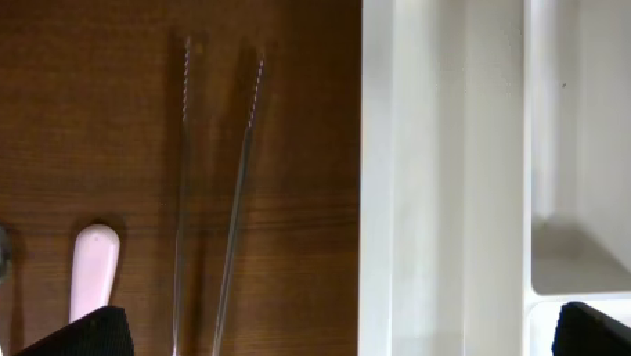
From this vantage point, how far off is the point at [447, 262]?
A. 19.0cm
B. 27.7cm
B
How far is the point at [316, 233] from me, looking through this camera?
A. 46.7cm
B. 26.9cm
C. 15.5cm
B
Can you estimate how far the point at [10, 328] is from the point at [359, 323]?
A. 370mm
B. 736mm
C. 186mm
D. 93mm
C
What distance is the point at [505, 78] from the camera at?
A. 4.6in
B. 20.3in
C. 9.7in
C
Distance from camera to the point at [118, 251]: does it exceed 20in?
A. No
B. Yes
A
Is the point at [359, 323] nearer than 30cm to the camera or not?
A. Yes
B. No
A
